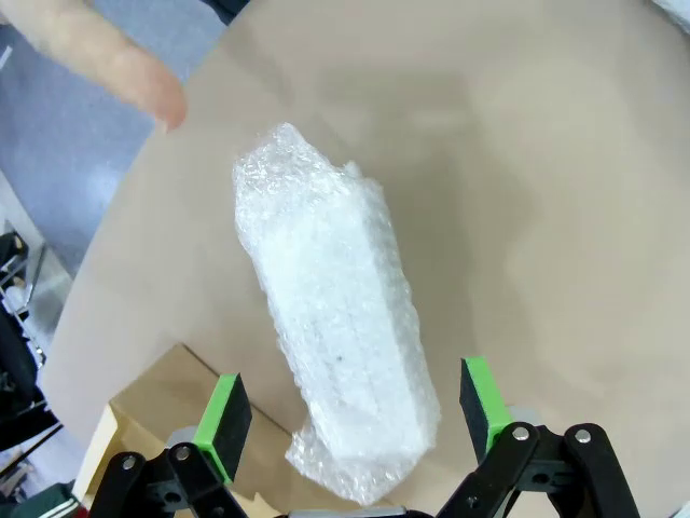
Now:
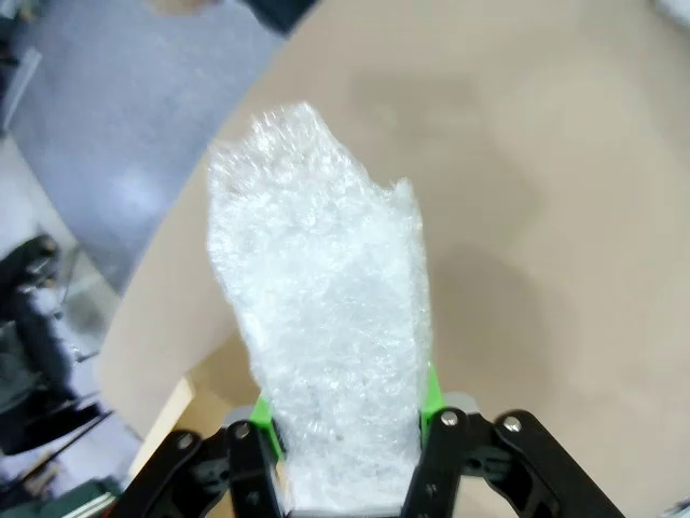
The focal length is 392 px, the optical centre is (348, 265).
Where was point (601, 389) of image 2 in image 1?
[566, 421]
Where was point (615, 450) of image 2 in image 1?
hidden
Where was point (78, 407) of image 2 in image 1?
[44, 408]
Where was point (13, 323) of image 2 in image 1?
out of view
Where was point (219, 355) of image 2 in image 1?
[147, 380]
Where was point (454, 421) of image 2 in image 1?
on the gripper
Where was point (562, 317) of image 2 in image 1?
[523, 347]
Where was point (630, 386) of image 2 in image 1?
[598, 418]
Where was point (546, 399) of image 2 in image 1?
hidden
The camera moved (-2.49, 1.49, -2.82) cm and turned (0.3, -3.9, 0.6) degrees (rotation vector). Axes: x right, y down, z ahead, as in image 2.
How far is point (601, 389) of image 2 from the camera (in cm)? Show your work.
In image 1: (566, 421)
Lens distortion: too large to triangulate
Depth ~ 25.8 cm
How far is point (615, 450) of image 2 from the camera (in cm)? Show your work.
In image 1: hidden, so can't triangulate
Depth ~ 26.8 cm
